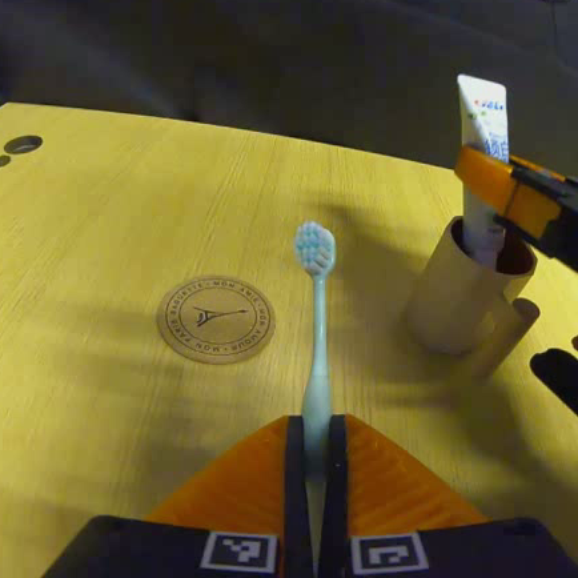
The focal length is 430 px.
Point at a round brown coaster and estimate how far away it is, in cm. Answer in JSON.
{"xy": [216, 320], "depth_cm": 30.3}
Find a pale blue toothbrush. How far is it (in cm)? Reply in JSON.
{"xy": [317, 385], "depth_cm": 14.1}
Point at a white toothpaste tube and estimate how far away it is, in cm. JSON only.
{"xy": [485, 139], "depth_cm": 24.9}
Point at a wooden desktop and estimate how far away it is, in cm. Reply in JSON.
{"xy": [3, 306], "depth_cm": 25.6}
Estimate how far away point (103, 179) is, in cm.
41.7
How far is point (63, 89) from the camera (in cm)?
48.8
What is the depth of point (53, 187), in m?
0.39
